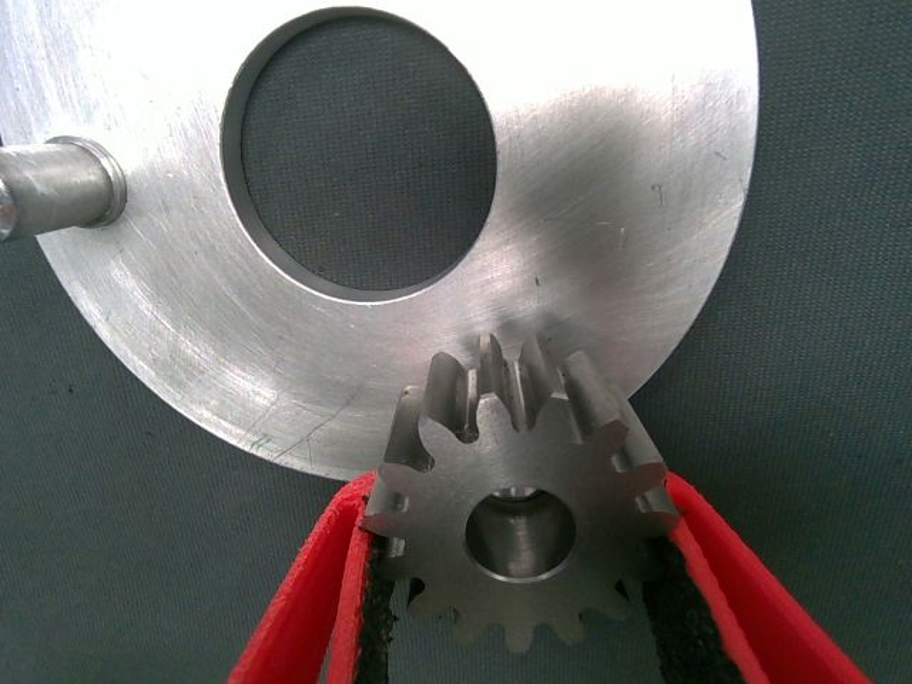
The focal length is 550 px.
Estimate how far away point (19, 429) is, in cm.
13.6
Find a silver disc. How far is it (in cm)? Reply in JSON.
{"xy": [622, 103], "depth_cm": 9.2}
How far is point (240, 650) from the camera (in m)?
0.158
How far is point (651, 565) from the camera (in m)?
0.075
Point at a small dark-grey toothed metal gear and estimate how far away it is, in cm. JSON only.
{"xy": [523, 483], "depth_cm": 7.2}
